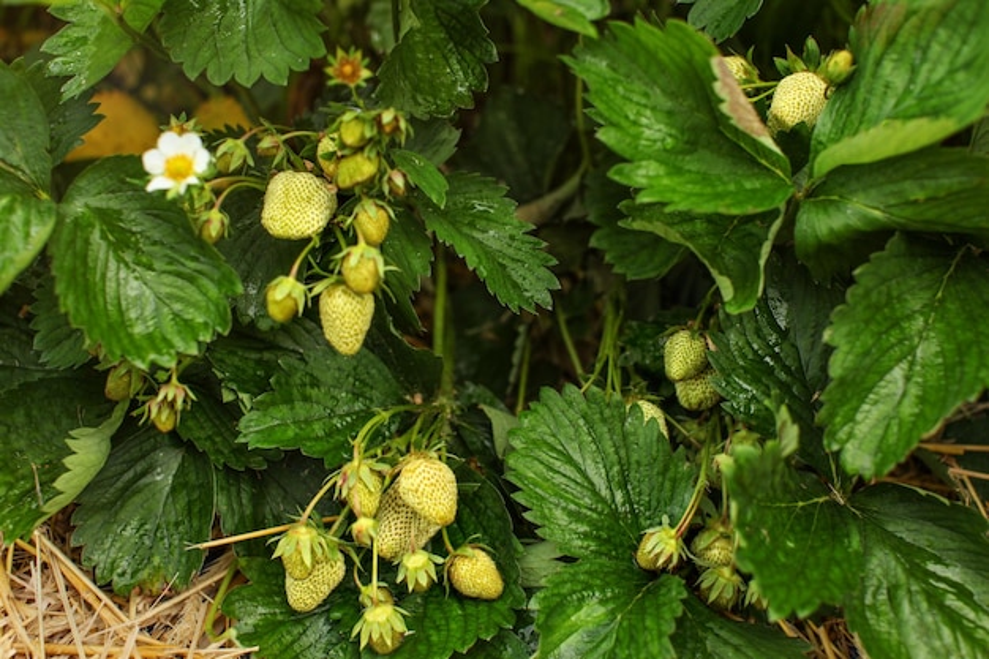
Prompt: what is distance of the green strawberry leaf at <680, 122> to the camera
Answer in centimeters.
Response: 53.6 centimeters or so.

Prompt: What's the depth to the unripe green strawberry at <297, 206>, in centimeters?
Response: About 53.4 centimeters.

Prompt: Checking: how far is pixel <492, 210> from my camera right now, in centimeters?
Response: I'd estimate 59.6 centimeters.

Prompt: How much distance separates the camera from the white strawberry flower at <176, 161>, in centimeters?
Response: Somewhere near 52.8 centimeters.

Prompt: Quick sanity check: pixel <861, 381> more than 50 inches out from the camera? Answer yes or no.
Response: no

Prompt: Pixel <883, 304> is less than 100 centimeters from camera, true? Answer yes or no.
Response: yes

